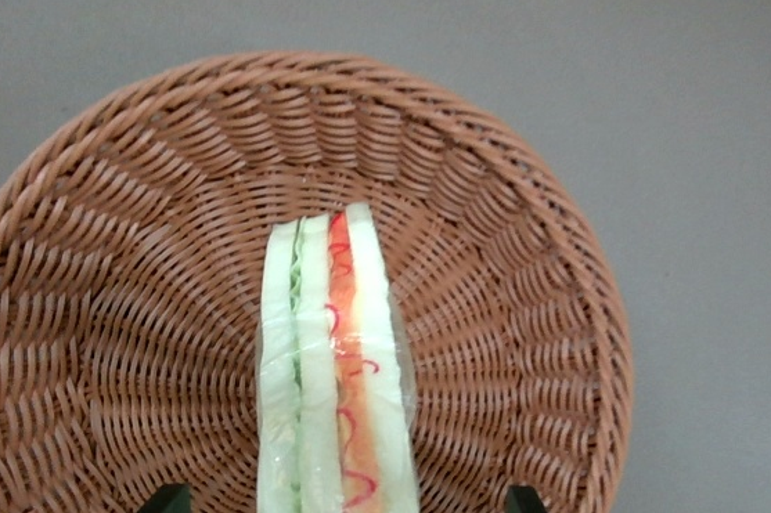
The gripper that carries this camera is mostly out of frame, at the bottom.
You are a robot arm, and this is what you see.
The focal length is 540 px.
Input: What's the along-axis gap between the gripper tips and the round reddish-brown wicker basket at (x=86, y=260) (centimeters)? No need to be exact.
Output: ~10 cm
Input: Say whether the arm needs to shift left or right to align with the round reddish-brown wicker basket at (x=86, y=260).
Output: left
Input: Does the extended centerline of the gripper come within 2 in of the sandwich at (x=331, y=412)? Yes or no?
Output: yes
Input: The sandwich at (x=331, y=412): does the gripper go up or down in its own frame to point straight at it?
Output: up
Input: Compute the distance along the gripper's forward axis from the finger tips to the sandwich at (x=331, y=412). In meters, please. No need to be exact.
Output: ~0.01 m
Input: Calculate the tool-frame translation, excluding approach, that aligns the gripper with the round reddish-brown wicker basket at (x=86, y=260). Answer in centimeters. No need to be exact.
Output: 13 cm to the left and 7 cm up
